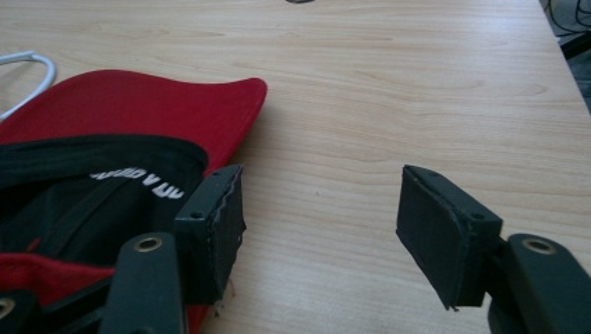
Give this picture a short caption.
Gripper beside a cap on a table
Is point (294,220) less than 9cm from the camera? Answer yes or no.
no
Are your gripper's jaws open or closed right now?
Open
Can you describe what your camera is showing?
A red and black cap lies on a light wood-grain table to the left, with the two dark jaws of my gripper in the foreground.
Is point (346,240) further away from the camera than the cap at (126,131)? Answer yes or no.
no
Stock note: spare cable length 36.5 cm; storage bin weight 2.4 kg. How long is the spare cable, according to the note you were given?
The spare cable is 36.5 cm long.
